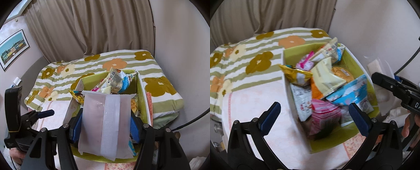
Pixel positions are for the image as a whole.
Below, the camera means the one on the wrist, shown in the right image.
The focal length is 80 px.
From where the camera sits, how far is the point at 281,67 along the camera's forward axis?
187 mm

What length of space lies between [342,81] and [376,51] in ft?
2.288

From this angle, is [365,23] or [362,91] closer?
[362,91]

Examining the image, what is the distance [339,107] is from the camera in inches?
7.72

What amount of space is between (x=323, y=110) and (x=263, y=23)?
1.338 meters

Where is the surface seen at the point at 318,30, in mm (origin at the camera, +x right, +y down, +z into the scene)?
(52, -739, 1026)

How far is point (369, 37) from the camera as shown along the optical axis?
23.39 inches

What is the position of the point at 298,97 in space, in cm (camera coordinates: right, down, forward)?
(-4.4, 4.7, 21.8)

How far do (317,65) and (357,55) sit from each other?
2.650 feet

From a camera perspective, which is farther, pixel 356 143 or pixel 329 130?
pixel 356 143

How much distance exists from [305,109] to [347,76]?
0.170 m

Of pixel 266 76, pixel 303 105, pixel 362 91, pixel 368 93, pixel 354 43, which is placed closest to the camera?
pixel 362 91

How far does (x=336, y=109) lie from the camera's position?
0.627ft

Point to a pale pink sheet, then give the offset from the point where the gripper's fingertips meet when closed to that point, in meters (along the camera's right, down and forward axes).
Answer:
(256, 104), offset (-0.235, 0.064, 0.119)

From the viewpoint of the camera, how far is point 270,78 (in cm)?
52.5

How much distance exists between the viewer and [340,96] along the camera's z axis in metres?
0.192

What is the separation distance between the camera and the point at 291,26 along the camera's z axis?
1.046m

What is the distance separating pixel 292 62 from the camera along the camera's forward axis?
0.291 m
